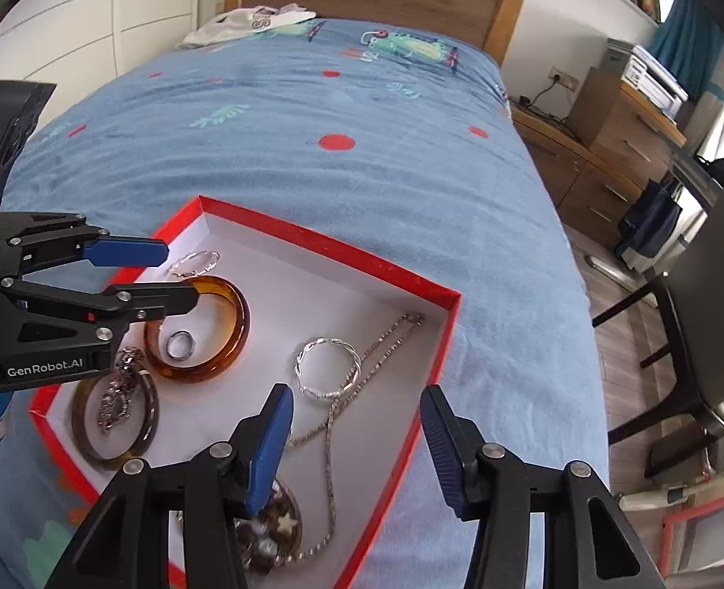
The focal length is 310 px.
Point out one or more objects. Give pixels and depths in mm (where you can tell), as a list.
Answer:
- red-walled box [330, 249]: 190 mm
- pendant [274, 525]: 109 mm
- twisted silver bracelet [330, 366]
- chain necklace [329, 455]
- thin hoop [195, 262]
- amber bangle [235, 316]

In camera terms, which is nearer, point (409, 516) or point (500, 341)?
point (409, 516)

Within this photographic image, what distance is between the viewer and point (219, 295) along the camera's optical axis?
19.4 centimetres

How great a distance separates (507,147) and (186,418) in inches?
24.49

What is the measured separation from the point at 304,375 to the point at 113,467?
13.6 cm

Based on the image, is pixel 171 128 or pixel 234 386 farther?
pixel 171 128

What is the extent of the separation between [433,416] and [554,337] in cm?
18.6

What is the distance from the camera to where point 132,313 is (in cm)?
10.7

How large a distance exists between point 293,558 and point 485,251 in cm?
26.9

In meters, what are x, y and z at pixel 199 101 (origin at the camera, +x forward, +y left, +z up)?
(0.403, 0.279, 0.342)

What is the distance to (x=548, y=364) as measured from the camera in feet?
0.665

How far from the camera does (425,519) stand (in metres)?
0.129

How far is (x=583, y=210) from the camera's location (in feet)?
3.984

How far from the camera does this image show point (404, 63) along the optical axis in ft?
2.608

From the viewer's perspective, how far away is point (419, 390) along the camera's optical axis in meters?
0.170

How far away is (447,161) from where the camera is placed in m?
0.362

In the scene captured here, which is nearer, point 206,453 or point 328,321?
point 206,453

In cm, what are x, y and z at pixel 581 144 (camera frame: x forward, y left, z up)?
(103.9, -102.2, 72.1)
